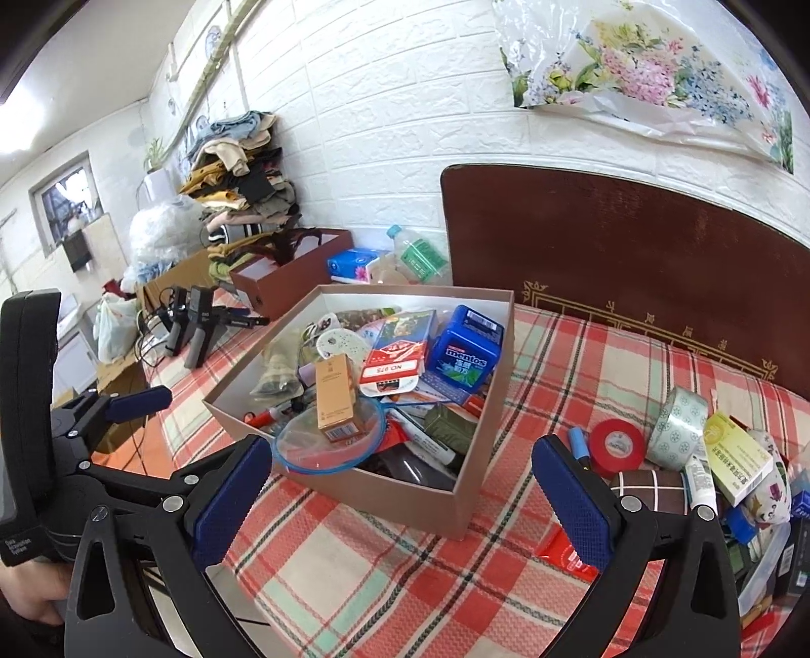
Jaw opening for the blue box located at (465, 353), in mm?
approx. 54 millimetres
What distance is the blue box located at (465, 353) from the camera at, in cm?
approx. 26.2 centimetres
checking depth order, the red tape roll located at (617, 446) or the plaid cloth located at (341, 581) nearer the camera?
the plaid cloth
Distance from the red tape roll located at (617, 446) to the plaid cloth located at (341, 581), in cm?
approx. 31.5 centimetres
